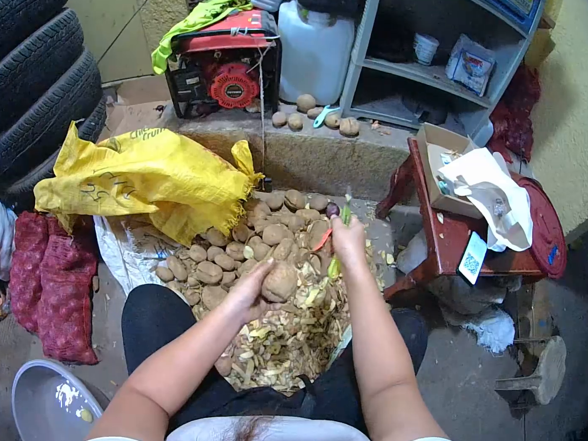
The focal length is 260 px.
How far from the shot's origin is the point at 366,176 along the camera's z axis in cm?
98.6

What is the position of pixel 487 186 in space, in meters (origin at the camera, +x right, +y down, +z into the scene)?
(0.551, -0.099, 0.573)

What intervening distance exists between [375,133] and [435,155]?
0.786 feet

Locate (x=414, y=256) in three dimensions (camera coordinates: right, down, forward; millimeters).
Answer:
(478, 138, 935)

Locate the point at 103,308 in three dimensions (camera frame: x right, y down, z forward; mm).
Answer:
(-739, 345, 765)

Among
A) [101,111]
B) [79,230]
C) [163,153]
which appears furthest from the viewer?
[101,111]

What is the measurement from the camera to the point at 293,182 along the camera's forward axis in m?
1.035

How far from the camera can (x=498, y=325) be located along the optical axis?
2.850 feet

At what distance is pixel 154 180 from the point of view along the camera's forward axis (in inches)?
23.73

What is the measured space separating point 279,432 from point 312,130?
82.5cm

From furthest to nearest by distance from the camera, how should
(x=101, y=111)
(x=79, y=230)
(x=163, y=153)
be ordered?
(x=101, y=111) → (x=79, y=230) → (x=163, y=153)

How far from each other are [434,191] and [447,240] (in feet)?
0.432

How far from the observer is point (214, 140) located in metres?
0.841

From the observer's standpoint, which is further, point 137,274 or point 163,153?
point 137,274

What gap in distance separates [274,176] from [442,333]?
0.985 m

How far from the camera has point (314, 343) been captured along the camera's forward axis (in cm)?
73.0

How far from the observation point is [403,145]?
86.2cm

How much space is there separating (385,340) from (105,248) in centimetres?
82.0

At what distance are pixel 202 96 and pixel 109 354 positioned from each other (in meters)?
1.017

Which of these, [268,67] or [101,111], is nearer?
[268,67]

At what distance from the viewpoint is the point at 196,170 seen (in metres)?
0.634

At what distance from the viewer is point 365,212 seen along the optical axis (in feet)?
3.583
